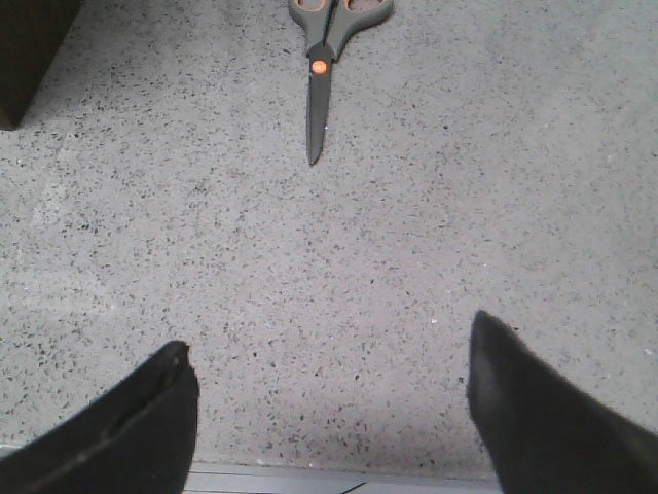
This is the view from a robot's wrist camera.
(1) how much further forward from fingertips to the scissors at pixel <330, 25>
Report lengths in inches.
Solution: I'd say 12.1 in.
